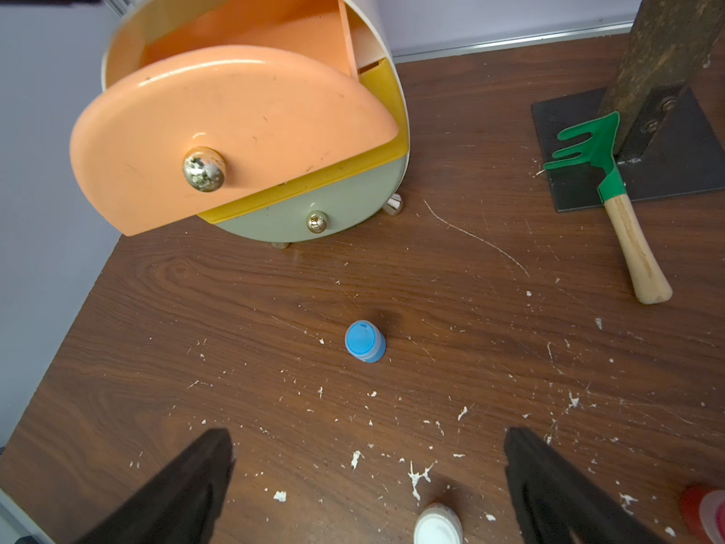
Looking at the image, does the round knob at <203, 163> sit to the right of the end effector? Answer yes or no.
no
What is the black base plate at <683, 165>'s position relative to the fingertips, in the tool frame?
right 315 millimeters; up 45 millimeters; forward 244 millimeters
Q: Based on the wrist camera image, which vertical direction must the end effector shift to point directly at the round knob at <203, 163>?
up
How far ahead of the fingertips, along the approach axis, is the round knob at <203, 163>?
113 millimeters
